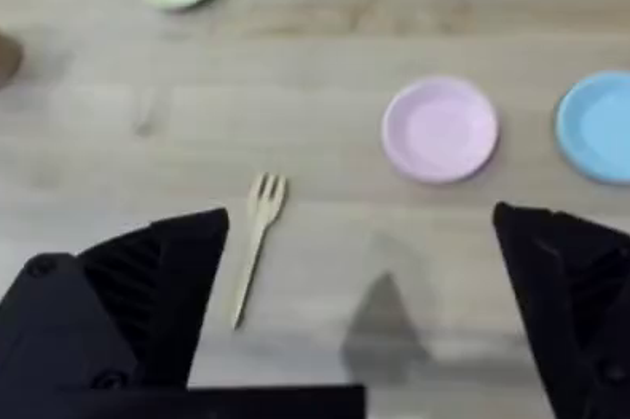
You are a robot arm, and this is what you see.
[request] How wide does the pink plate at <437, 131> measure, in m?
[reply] 0.080 meters
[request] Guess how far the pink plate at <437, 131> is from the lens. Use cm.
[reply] 40.9 centimeters
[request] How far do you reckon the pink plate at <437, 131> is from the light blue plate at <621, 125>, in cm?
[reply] 12.1 centimeters
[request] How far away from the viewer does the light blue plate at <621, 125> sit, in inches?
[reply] 15.3 inches
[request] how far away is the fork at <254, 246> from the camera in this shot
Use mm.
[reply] 413 millimeters
